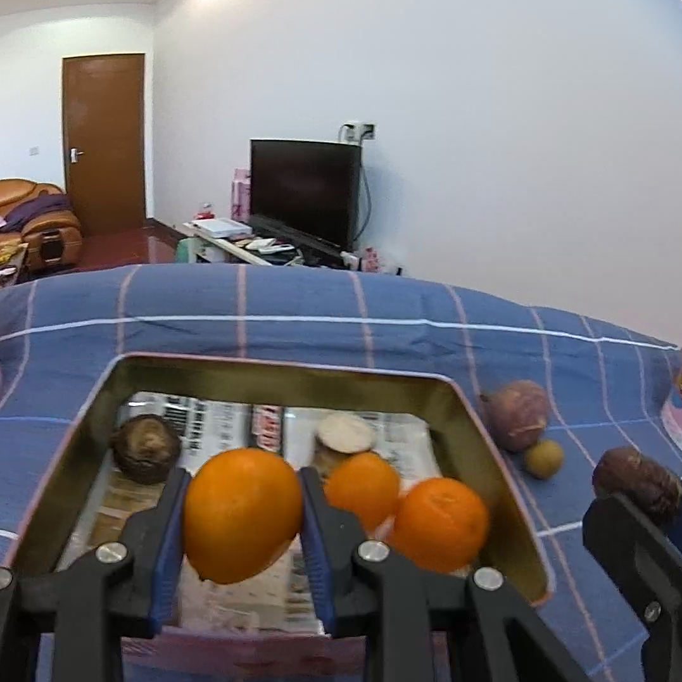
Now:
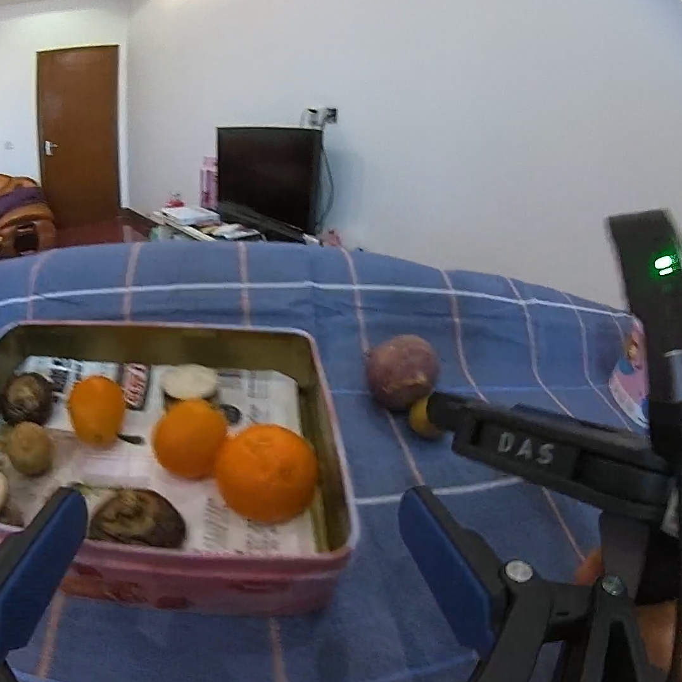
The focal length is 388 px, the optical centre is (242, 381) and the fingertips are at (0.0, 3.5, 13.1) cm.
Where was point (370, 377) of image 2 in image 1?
[492, 420]
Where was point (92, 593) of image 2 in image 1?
[279, 672]
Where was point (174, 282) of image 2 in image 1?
[291, 313]
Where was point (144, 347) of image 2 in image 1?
[277, 387]
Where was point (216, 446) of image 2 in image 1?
[395, 501]
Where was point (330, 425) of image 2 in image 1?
[501, 477]
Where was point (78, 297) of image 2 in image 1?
[180, 323]
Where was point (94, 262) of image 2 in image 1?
[196, 284]
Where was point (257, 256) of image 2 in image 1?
[371, 290]
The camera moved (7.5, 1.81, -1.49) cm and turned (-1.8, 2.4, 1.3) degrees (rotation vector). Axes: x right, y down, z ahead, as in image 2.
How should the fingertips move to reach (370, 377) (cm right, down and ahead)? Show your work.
Same point in image 1: (492, 420)
Lens distortion: too large to triangulate
Estimated depth ≈ 23.7 cm
Right of the camera ≈ 8.1 cm
Down from the camera ≈ -0.3 cm
From the fingertips = (right, down, depth) - fingertips = (8.1, -0.3, 23.7) - (0.0, 3.5, 13.1) = (8.1, -3.8, 10.6) cm
If I closed now, would that point be between the fingertips? no
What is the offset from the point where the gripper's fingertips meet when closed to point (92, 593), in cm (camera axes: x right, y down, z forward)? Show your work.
Same point in image 1: (279, 672)
Lens distortion: too large to triangulate
Estimated depth ≈ 13.0 cm
Right of the camera ≈ -6.0 cm
Down from the camera ≈ 8.5 cm
From the fingertips = (right, down, depth) - fingertips = (-6.0, 8.5, 13.0) - (0.0, 3.5, 13.1) = (-6.0, 5.0, -0.1) cm
If I closed now, would that point be between the fingertips? no
